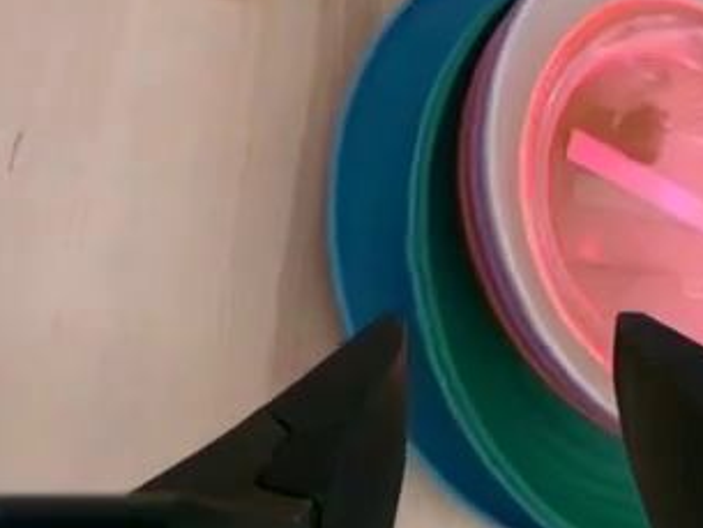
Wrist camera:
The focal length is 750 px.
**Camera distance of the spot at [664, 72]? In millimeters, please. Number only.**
284

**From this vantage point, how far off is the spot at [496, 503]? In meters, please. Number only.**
0.265

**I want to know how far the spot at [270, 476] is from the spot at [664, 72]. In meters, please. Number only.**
0.275

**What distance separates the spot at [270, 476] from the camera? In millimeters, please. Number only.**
63

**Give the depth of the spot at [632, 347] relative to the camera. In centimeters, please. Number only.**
9.4

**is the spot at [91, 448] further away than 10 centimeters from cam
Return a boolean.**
true

